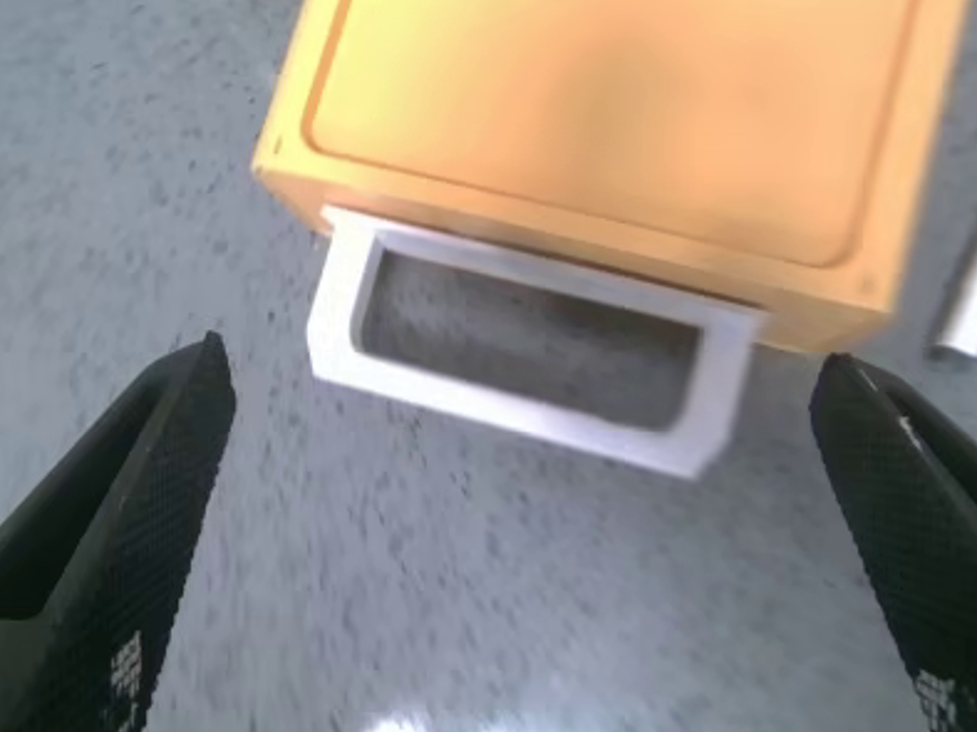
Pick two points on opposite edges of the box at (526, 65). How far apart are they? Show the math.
Real size ~ 19.3 cm
Endpoints: (302, 11), (926, 163)
Size in pixels = sqrt((926 - 302)**2 + (163 - 11)**2) = 642 px
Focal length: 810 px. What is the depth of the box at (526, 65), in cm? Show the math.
Depth = focal length * real size / size in pixels = 810 * 19.3 / 642 = 24.4 cm
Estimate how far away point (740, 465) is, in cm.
29.7
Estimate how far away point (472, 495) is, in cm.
30.9
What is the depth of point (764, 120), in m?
0.235
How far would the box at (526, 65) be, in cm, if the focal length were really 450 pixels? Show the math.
Depth = focal length * real size / size in pixels = 450 * 19.3 / 642 = 13.5 cm
